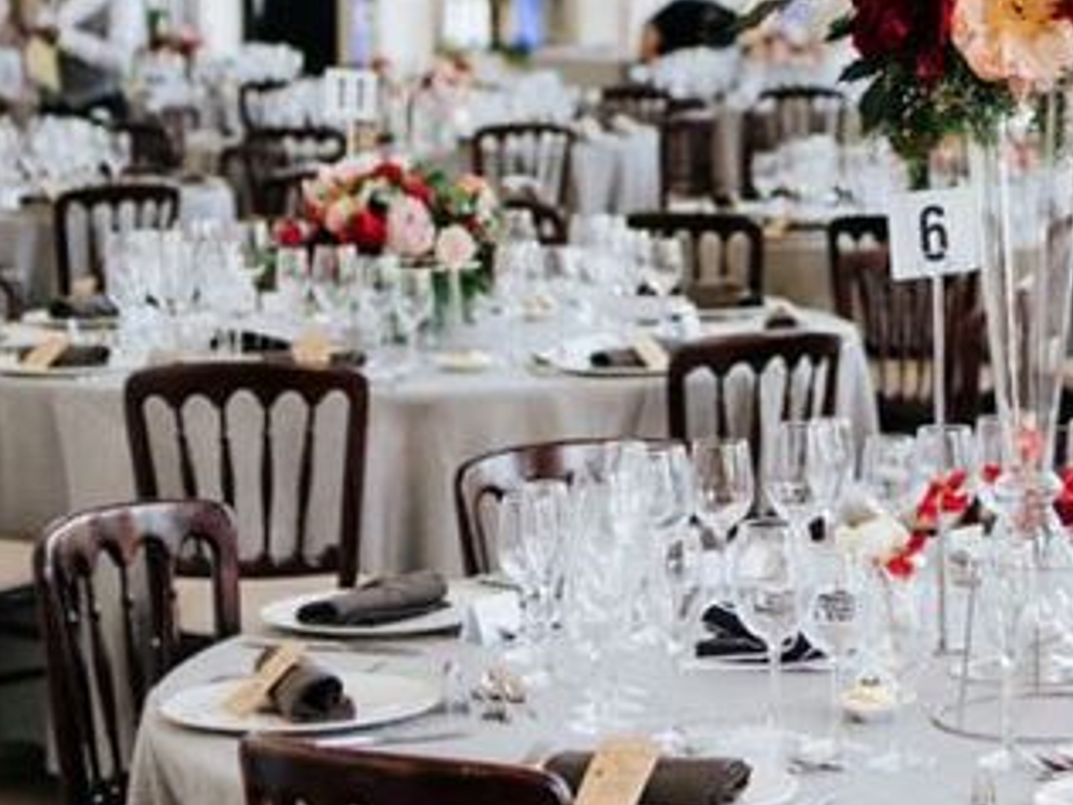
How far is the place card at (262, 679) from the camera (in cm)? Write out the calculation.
Edges: (300, 645), (233, 714)
Physical size ≈ 10.5 cm
Size in pixels = sqrt((300 - 233)^2 + (714 - 645)^2) = 96 px
Focal length ≈ 3690 px
Depth = focal length * physical size / size in pixels = 3690 * 10.5 / 96 = 403.6 cm
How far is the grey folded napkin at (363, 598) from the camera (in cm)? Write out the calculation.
Edges: (297, 618), (447, 589)
Physical size ≈ 18.5 cm
Size in pixels = sqrt((447 - 297)^2 + (618 - 589)^2) = 153 px
Depth = focal length * physical size / size in pixels = 3690 * 18.5 / 153 = 446.2 cm
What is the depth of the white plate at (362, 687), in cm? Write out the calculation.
Edges: (155, 712), (443, 696)
Physical size ≈ 31.4 cm
Size in pixels = sqrt((443 - 155)^2 + (712 - 696)^2) = 288 px
Depth = focal length * physical size / size in pixels = 3690 * 31.4 / 288 = 402.3 cm
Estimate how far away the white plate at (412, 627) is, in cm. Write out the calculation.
Edges: (260, 616), (462, 616)
Physical size ≈ 24.3 cm
Size in pixels = 462 - 260 = 202 px
Depth = focal length * physical size / size in pixels = 3690 * 24.3 / 202 = 443.9 cm
